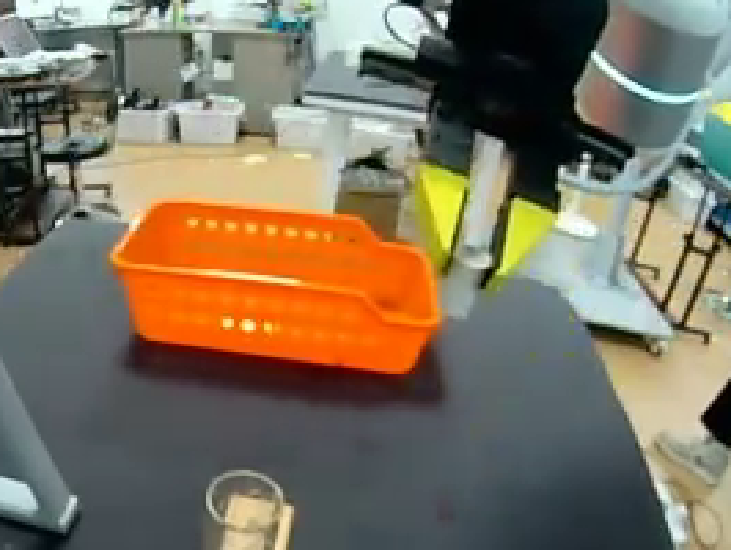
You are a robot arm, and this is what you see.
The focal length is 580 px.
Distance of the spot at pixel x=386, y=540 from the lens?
The camera is 0.374 m from the spot at pixel x=386, y=540.
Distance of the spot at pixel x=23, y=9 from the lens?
The camera is 4.556 m from the spot at pixel x=23, y=9.
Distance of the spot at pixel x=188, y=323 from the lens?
The camera is 0.503 m from the spot at pixel x=188, y=323.
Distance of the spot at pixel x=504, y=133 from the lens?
The camera is 0.277 m from the spot at pixel x=504, y=133.
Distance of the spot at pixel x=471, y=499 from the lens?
The camera is 0.422 m from the spot at pixel x=471, y=499.
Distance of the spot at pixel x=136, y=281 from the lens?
The camera is 0.475 m from the spot at pixel x=136, y=281.
